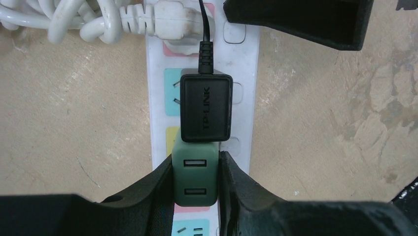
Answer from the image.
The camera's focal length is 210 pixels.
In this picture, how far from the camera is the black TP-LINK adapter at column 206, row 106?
That's 4.2 inches.
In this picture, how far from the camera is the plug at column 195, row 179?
That's 4.7 inches.
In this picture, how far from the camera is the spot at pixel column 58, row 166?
That's 7.3 inches.
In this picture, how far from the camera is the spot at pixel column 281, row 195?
That's 8.7 inches.
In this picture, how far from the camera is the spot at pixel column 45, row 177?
That's 7.4 inches.
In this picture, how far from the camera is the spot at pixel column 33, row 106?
That's 6.7 inches.
